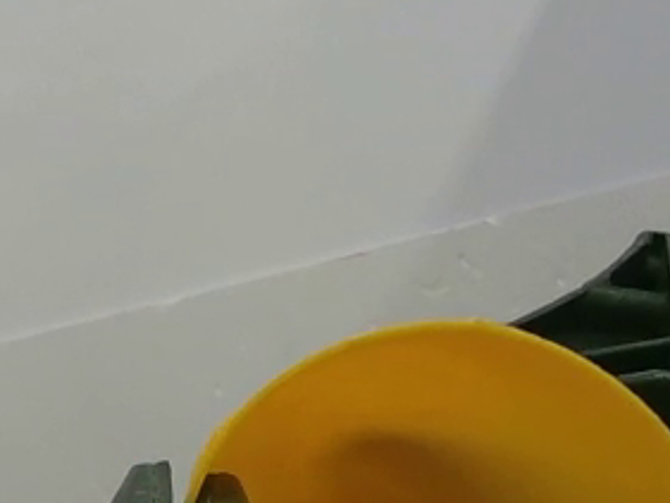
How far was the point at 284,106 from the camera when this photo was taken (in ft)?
1.862

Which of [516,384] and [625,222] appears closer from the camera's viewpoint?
[516,384]

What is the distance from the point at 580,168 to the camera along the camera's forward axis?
2.097ft

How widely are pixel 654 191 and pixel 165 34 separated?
0.334m

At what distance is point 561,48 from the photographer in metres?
0.659

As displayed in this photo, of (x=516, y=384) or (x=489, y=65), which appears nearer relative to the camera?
(x=516, y=384)

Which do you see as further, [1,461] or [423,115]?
[423,115]

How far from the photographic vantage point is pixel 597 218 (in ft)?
2.080

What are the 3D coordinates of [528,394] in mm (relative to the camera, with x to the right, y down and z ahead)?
(28, 21, 141)

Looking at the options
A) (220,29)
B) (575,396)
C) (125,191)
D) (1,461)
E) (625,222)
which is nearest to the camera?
(575,396)

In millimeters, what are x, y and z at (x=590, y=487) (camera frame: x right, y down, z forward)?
(38, 35, 143)

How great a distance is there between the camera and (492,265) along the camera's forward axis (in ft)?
1.946

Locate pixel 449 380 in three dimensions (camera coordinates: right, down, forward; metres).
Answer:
(0.017, 0.020, 0.143)

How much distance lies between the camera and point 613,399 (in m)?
0.133

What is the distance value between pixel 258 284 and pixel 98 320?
9.4cm

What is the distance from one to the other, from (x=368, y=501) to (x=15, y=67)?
1.363 ft

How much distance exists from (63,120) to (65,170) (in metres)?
0.029

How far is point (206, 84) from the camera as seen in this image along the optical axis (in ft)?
1.809

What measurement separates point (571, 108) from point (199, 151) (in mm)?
254

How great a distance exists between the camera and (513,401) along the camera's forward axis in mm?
143

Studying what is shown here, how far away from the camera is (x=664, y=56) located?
691mm

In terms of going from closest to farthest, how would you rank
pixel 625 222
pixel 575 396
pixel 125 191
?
pixel 575 396 → pixel 125 191 → pixel 625 222

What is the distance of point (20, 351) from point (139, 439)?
78 millimetres
